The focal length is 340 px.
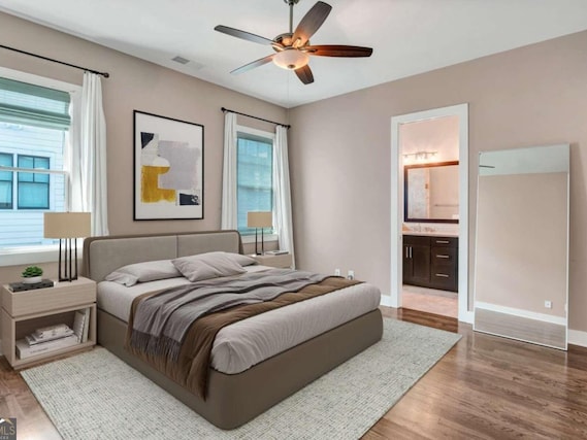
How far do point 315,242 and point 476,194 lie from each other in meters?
2.52

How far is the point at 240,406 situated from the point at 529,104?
4135 millimetres

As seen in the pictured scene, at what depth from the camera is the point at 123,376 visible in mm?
2668

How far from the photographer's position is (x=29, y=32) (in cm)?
317

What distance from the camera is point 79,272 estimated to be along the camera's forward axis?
352 cm

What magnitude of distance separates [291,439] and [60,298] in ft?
7.61

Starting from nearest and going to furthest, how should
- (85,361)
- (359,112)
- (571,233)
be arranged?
(85,361), (571,233), (359,112)

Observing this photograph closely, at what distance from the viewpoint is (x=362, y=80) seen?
479 centimetres

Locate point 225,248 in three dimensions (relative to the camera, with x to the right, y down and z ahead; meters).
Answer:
(-0.95, 0.40, 4.72)

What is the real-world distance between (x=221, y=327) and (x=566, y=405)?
2415 mm

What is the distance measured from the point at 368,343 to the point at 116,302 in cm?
238

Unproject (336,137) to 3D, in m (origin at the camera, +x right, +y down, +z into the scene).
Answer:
(0.68, -1.30, 5.43)

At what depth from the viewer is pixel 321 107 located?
5.61m

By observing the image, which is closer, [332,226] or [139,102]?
[139,102]

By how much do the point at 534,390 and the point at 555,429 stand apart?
510 mm

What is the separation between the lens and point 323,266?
567cm

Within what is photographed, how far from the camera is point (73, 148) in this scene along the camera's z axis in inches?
136

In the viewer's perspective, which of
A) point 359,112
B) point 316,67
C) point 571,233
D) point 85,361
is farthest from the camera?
point 359,112

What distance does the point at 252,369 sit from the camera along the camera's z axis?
2132 mm

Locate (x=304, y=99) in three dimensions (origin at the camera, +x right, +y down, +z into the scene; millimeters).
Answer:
(179, -1966, 5582)

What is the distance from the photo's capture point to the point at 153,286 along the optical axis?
3183 millimetres

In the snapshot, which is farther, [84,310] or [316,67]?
[316,67]
